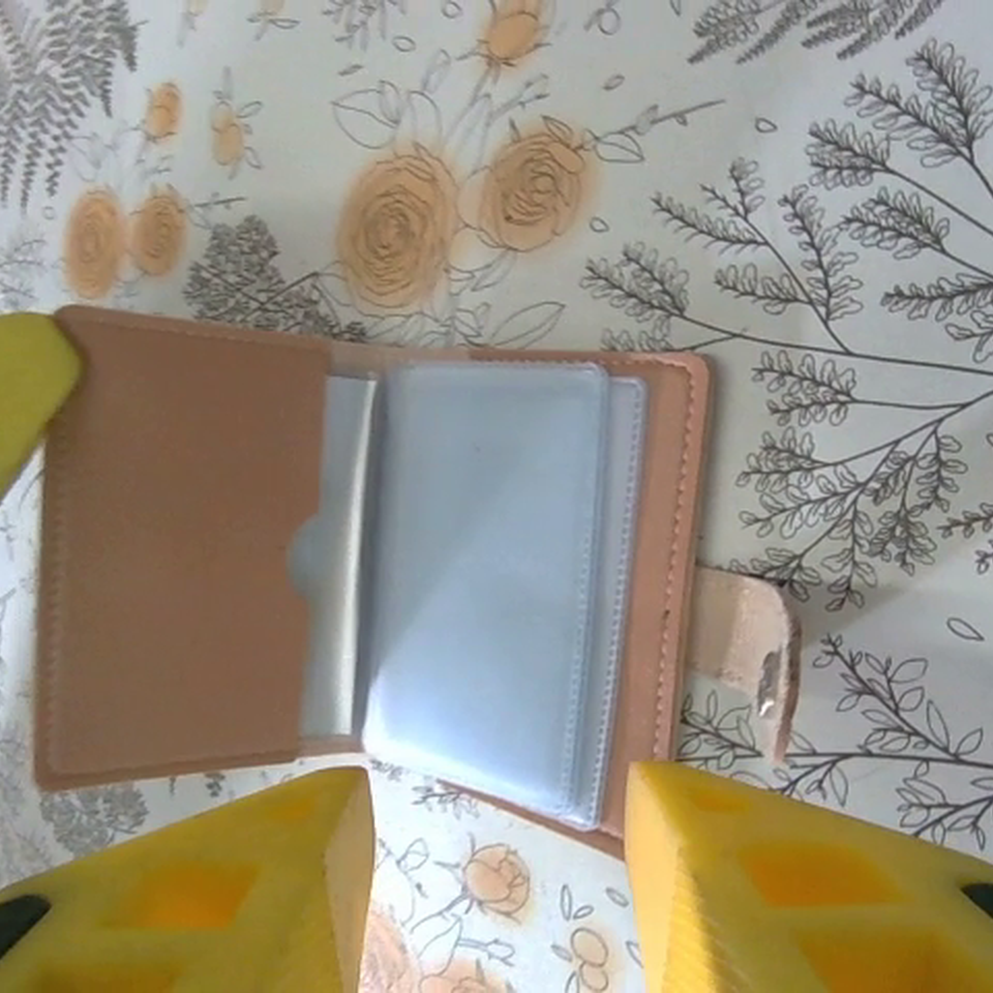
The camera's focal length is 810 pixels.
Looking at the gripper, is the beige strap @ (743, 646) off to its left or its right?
right

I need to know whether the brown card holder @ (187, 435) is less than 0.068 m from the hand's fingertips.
No

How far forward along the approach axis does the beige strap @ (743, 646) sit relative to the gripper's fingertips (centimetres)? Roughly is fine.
6

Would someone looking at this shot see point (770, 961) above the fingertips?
No

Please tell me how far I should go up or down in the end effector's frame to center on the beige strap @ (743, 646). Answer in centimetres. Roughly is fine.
2 down

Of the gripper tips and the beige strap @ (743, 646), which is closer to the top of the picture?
The beige strap @ (743, 646)

